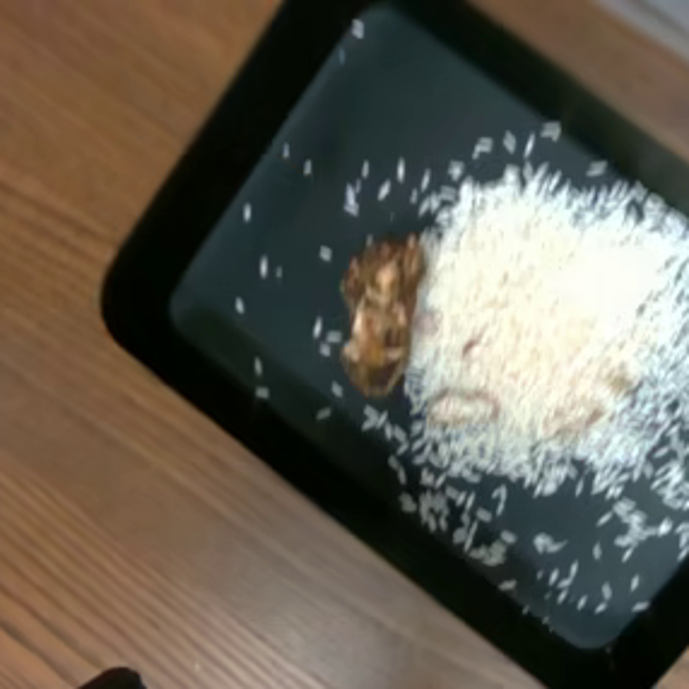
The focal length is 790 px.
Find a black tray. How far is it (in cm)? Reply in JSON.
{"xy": [326, 109], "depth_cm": 32.7}
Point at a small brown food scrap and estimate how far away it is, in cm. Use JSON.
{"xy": [381, 285], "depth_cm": 30.5}
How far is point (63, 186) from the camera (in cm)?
35.1
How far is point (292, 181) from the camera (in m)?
0.33
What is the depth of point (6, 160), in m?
0.35
